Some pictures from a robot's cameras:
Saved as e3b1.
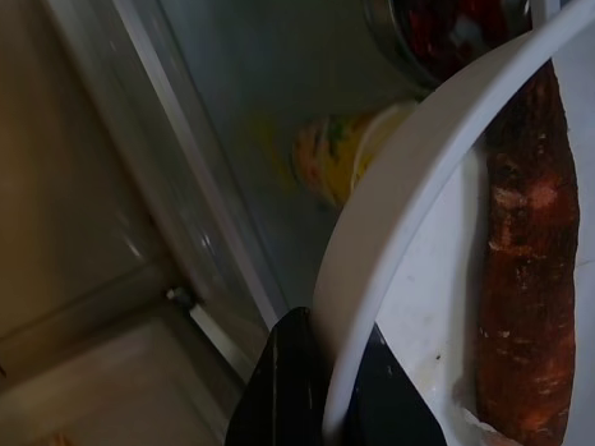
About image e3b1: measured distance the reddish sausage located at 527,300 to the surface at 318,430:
8.1 cm
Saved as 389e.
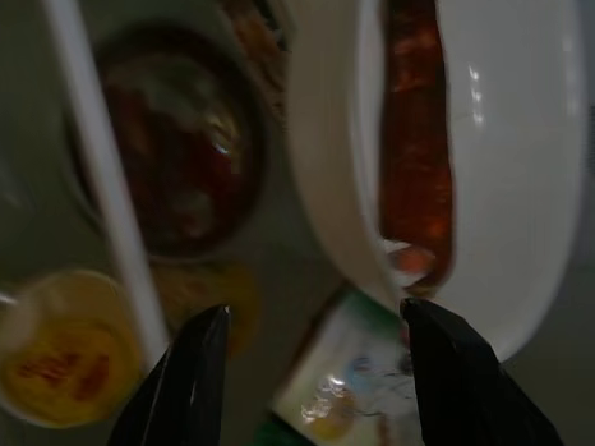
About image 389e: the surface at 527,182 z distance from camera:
24.3 cm
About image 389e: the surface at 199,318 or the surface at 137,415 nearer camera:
the surface at 137,415
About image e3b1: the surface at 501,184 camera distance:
12.1 cm
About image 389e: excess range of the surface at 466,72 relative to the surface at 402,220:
5.1 cm
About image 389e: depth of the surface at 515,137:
24.2 cm
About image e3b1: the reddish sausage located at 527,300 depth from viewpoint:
12.9 cm
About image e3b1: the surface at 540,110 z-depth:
10.9 cm
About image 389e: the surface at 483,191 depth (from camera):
23.7 cm
